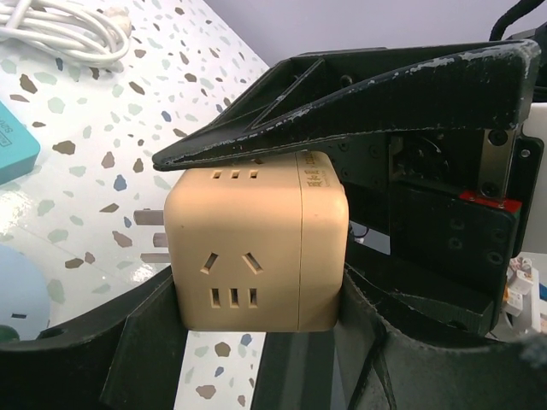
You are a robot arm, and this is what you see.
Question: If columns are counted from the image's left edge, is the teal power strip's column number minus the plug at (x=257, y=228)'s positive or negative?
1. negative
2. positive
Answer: 1

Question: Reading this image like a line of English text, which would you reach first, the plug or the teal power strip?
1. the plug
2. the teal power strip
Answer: 2

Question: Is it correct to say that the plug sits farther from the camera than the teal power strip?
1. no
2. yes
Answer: 1

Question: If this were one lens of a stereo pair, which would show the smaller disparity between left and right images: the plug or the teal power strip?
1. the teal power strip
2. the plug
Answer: 1

